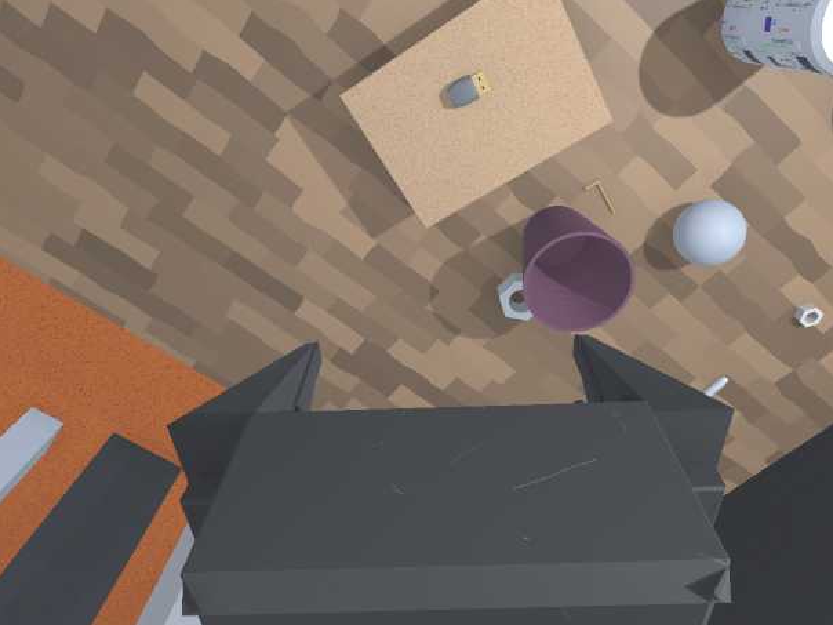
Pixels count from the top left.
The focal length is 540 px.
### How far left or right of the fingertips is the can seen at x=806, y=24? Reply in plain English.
I'd say 21.3cm right.

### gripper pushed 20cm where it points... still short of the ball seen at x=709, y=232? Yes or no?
Yes

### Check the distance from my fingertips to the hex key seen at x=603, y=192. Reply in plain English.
About 38.3cm straight-line.

